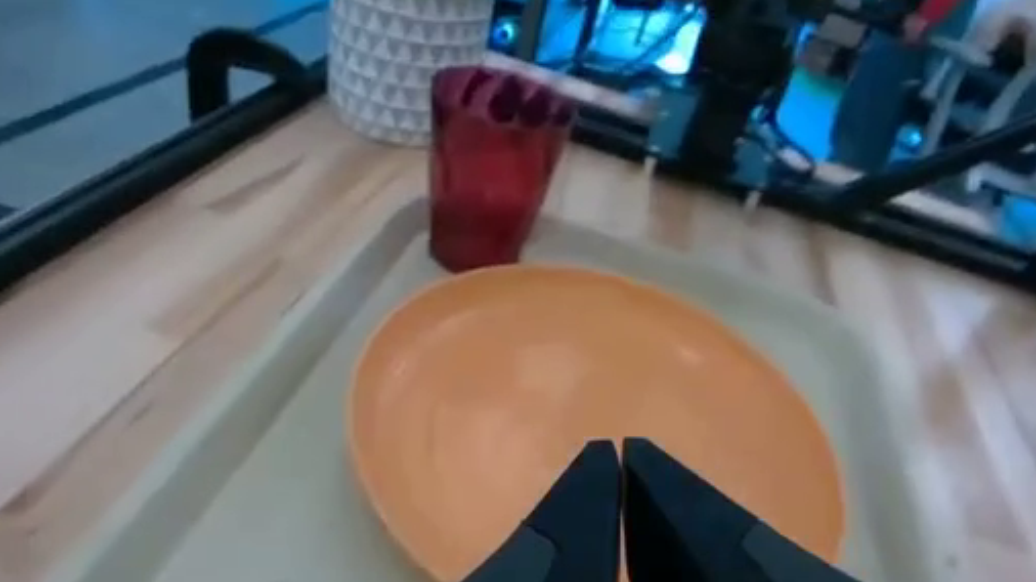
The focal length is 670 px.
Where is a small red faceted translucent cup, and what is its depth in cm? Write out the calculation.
Pixel: (512, 134)
Endpoints: (430, 168), (553, 171)
Apparent span = sqrt((553 - 430)**2 + (171 - 168)**2) = 123 px
Physical span ~ 7.5 cm
Depth = focal length * physical span / apparent span = 670 * 7.5 / 123 = 40.9 cm
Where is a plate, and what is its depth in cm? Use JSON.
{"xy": [535, 357], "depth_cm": 37.7}
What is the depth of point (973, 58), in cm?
262.8
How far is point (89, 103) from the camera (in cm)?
227.7
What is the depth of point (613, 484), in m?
0.086
